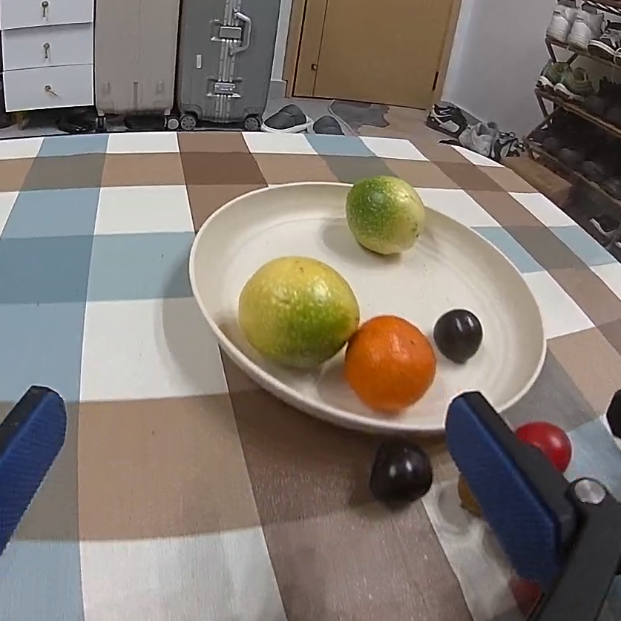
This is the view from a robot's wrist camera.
The estimated depth of the cream plate from the camera is 286 mm.
To fit around the green fruit near (x=384, y=211), the fingers should spread 49 mm.
From the lens, the yellow-green fruit near (x=297, y=308) is about 179 mm away.
The true width of the yellow-green fruit near (x=297, y=308) is 47 mm.
The camera is separated from the green fruit near (x=384, y=211) by 264 mm.
The cream plate near (x=450, y=271) and the green fruit near (x=384, y=211) sit about 69 mm from each other.
